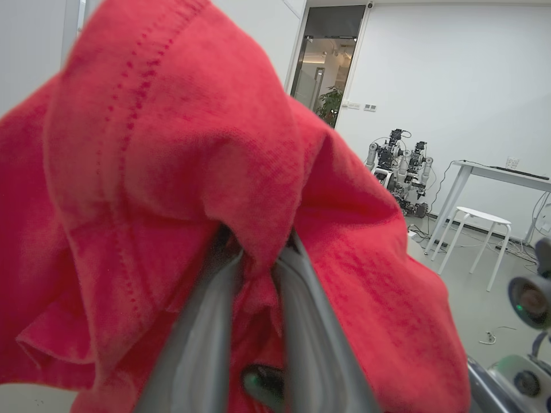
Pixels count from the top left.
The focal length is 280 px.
Operator: Which sits further from the lens, pixel column 399, row 181 or pixel column 302, row 83?
Robot: pixel column 302, row 83
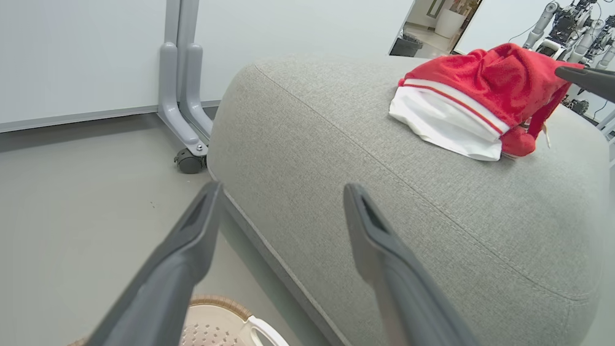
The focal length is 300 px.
Operator: Which sits further from the lens, pixel column 428, row 36 or pixel column 392, row 23?
Robot: pixel column 428, row 36
